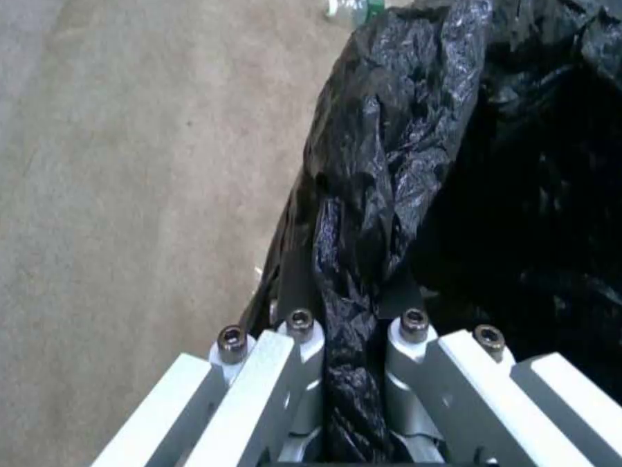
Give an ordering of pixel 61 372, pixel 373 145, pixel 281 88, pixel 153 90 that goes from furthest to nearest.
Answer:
pixel 281 88, pixel 153 90, pixel 61 372, pixel 373 145

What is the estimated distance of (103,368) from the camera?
0.383 metres

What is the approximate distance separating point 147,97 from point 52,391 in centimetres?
34.5

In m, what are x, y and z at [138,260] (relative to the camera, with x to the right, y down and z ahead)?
(-0.229, 0.027, 0.442)

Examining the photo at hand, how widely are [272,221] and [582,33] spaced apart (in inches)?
17.17

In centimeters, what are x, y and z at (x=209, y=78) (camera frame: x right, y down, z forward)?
(-18.3, -20.8, 60.5)

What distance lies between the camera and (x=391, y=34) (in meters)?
0.130

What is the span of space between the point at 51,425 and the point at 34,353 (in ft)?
0.209

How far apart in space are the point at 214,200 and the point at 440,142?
0.449 m

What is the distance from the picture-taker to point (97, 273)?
0.418 metres

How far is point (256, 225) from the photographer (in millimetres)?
527

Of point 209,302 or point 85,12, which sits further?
point 85,12

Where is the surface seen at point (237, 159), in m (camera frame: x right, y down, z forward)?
(-0.123, -0.092, 0.563)

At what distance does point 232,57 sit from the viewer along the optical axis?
0.645 m

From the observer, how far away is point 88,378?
1.227 feet

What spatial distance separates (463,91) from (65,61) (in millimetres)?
595

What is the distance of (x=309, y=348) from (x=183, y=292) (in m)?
0.398

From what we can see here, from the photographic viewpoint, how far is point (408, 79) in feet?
0.397

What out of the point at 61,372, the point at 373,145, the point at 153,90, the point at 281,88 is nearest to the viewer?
the point at 373,145

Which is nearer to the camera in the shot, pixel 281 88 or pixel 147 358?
pixel 147 358

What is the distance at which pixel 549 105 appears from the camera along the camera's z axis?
16.1 centimetres

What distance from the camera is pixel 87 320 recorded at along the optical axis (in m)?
0.395

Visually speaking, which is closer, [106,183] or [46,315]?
[46,315]
